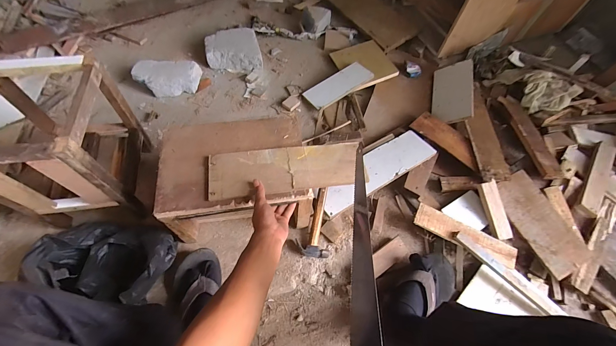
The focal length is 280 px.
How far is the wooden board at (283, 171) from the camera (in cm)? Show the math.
Opposite edges: (207, 178), (355, 163)
Real span ≈ 33.0 cm
Span in the image = √((355 - 207)² + (178 - 163)²) = 149 px
Distance = focal length · real span / span in the image = 280 · 33.0 / 149 = 62.0 cm
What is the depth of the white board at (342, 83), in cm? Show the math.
Opposite edges: (309, 103), (367, 69)
Real span ≈ 24.9 cm
Span in the image = √((367 - 309)² + (103 - 69)²) = 67 px
Distance = focal length · real span / span in the image = 280 · 24.9 / 67 = 104.1 cm
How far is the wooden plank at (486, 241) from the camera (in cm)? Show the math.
Opposite edges: (416, 212), (516, 261)
Real span ≈ 30.5 cm
Span in the image = √((516 - 416)² + (261 - 212)²) = 111 px
Distance = focal length · real span / span in the image = 280 · 30.5 / 111 = 76.9 cm
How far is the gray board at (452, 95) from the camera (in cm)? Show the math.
Opposite edges: (452, 64), (452, 123)
Real span ≈ 21.5 cm
Span in the image = 123 - 64 = 59 px
Distance = focal length · real span / span in the image = 280 · 21.5 / 59 = 102.0 cm
